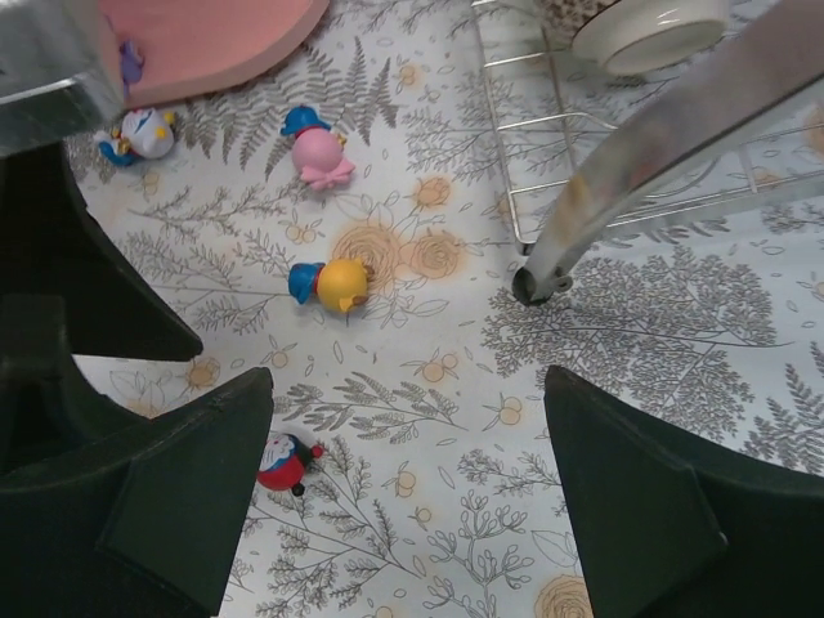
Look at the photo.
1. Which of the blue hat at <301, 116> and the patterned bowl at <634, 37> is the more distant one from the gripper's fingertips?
The blue hat
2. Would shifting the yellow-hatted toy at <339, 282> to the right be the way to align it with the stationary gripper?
Yes
